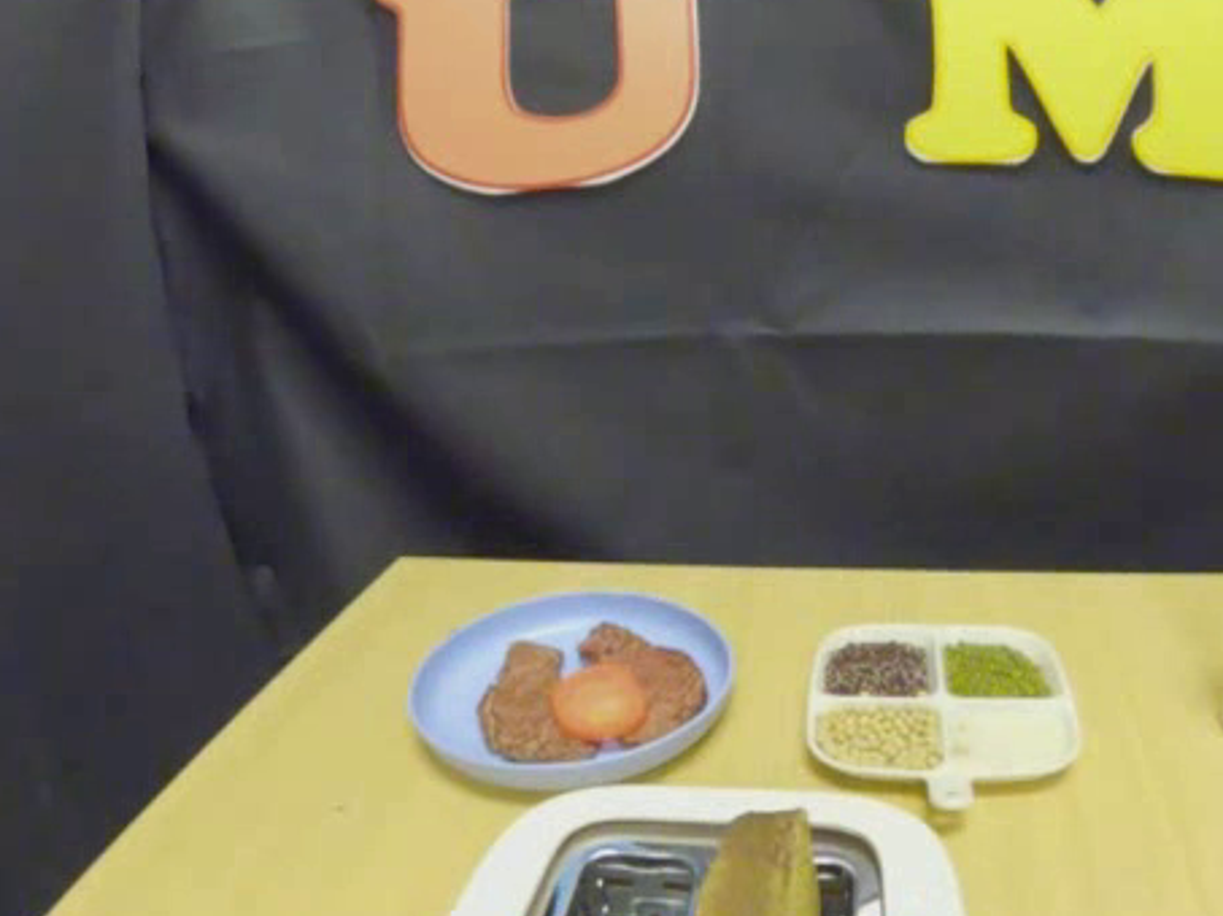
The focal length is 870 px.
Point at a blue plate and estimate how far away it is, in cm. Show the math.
Position in the image: (549, 620)
Opposite edges: (412, 713), (730, 668)
Size in the image = √((730 − 412)² + (713 − 668)²) = 321 px
True size ≈ 19.5 cm
Depth = focal length × true size ÷ size in the image = 870 × 19.5 ÷ 321 = 52.9 cm
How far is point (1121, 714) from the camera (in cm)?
49.7
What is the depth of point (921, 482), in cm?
75.1
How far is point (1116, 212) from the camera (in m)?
0.640
